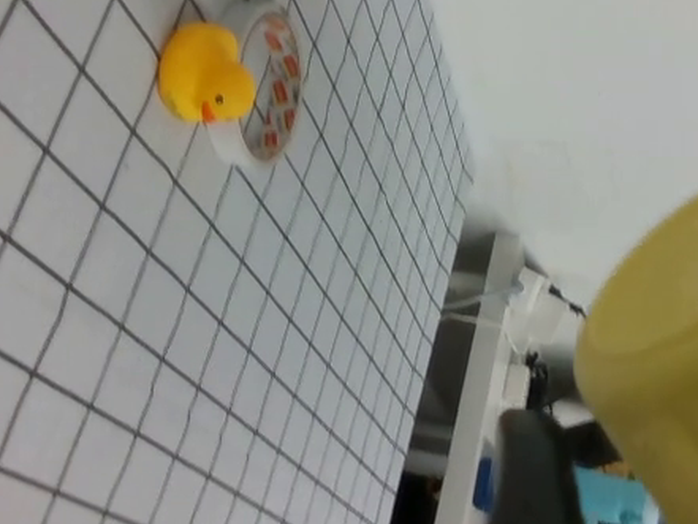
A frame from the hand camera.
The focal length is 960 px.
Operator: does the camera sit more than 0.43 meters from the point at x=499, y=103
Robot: Yep.
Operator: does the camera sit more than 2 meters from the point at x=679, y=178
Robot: Nope.
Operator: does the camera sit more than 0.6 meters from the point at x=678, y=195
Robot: Yep.
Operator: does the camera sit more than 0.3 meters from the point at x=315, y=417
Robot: Yep.
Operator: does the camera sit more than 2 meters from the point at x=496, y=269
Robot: Nope.
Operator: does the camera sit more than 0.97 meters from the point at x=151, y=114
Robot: Nope.
